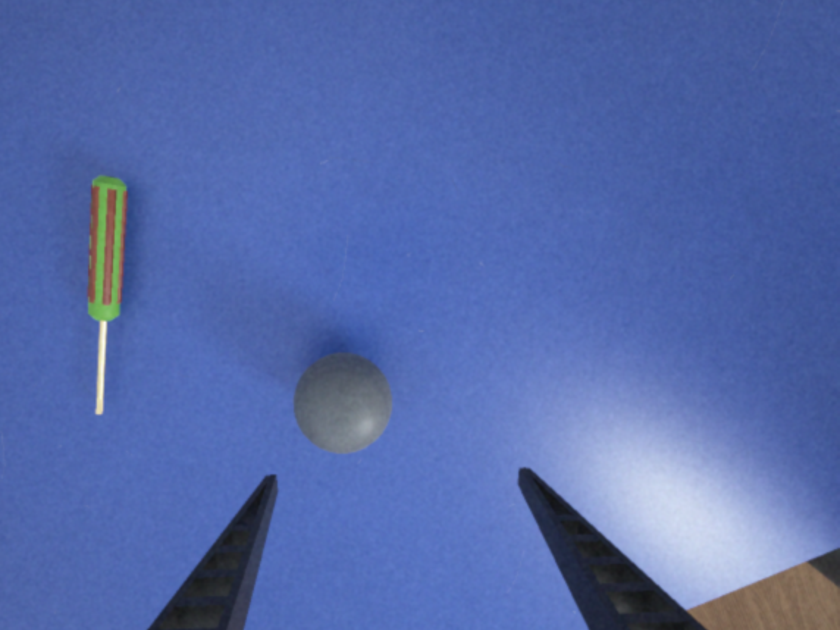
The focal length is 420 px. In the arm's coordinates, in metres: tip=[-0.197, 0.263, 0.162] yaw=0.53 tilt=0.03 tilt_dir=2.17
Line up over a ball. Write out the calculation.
Ball: pixel (342, 403)
Going straight down, the gripper lands at: (385, 379)
Error right in the image ≈ -0.021 m
Error up in the image ≈ -0.002 m
Image right, in the arm's axes = (cos(yaw), sin(yaw)) = (cos(0.53), sin(0.53)) = (0.863, 0.506)
Image up, in the arm's axes = (-sin(yaw), cos(yaw)) = (-0.506, 0.863)
Move = error right · image right + error up · image up = -0.021 · (0.863, 0.506) + (-0.002) · (-0.506, 0.863) = (-0.017, -0.012) m
Goal = tip + move = (-0.197, 0.263) + (-0.017, -0.012) = (-0.214, 0.251) m
Length of the move = √((-0.017)² + (-0.012)²) = 0.021 m
Lined up to begin with (within 0.02 m)? 0.021 ≥ 0.02, so no
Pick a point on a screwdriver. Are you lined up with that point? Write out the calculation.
Screwdriver: pixel (106, 260)
Going straight down, the gripper lands at: (385, 379)
Error right in the image ≈ -0.136 m
Error up in the image ≈ 0.062 m
Image right, in the arm's axes = (cos(yaw), sin(yaw)) = (cos(0.53), sin(0.53)) = (0.863, 0.506)
Image up, in the arm's axes = (-sin(yaw), cos(yaw)) = (-0.506, 0.863)
Move = error right · image right + error up · image up = -0.136 · (0.863, 0.506) + 0.062 · (-0.506, 0.863) = (-0.149, -0.015) m
Goal = tip + move = (-0.197, 0.263) + (-0.149, -0.015) = (-0.346, 0.248) m
Length of the move = √((-0.149)² + (-0.015)²) = 0.150 m
Lined up (within 0.02 m)? 0.150 ≥ 0.02, so no
